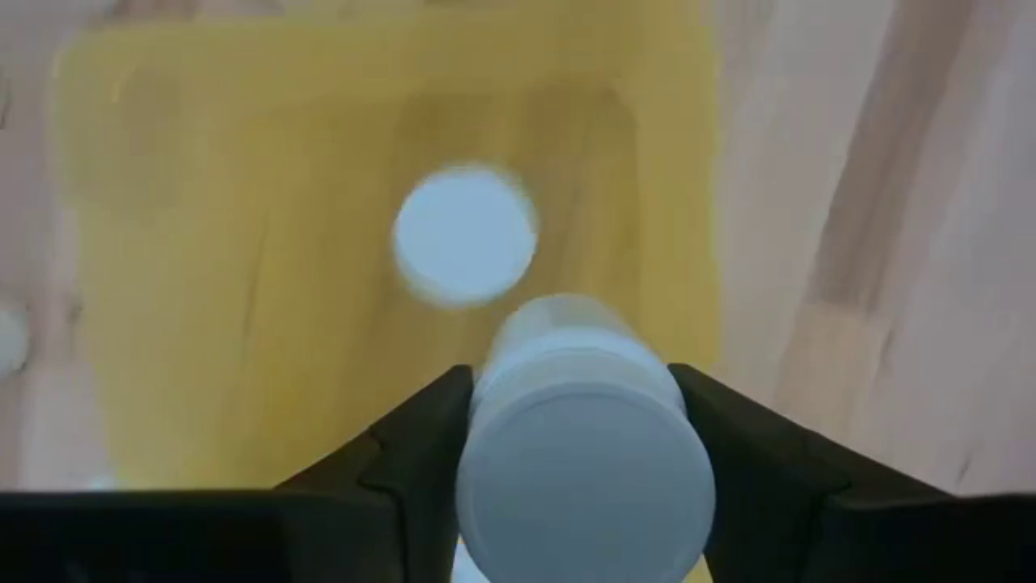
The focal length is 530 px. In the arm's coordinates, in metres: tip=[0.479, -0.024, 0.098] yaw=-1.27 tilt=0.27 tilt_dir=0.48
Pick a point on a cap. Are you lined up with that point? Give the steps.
Cap: at (585, 470)
Going straight down, the gripper lands at: (572, 383)
Offset right in the image ≈ 0.000 m
Offset up in the image ≈ -0.002 m
Image right, in the arm's axes = (cos(yaw), sin(yaw)) = (cos(-1.27), sin(-1.27)) = (0.296, -0.955)
Image up, in the arm's axes = (-sin(yaw), cos(yaw)) = (0.955, 0.296)
Move = offset right × image right + offset up × image up = 0.000 × (0.296, -0.955) + (-0.002) × (0.955, 0.296) = (-0.002, -0.001) m
Target = tip + move = (0.479, -0.024) + (-0.002, -0.001) = (0.477, -0.025) m
Length of the move = √((-0.002)² + (-0.001)²) = 0.002 m
Lined up (within 0.02 m)? 0.002 < 0.02, so yes
